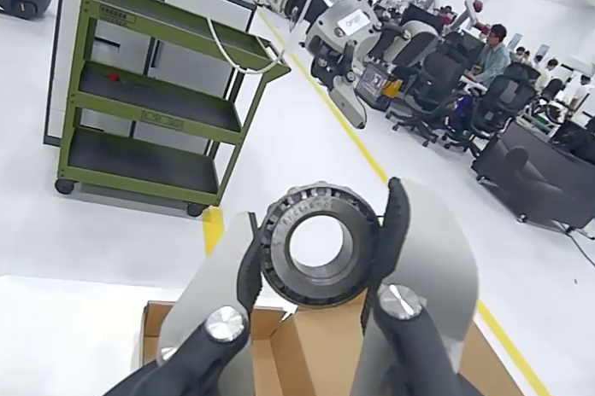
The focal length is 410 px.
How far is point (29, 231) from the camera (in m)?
1.36
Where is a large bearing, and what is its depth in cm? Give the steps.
Position in the image: (336, 282)
Endpoints: (305, 305), (328, 184)
Apparent size = √((328 − 305)² + (305 − 184)²) = 123 px
Actual size ≈ 3.9 cm
Distance = focal length × actual size ÷ apparent size = 410 × 3.9 ÷ 123 = 13.0 cm
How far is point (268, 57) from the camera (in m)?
1.42
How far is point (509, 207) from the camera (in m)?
3.09
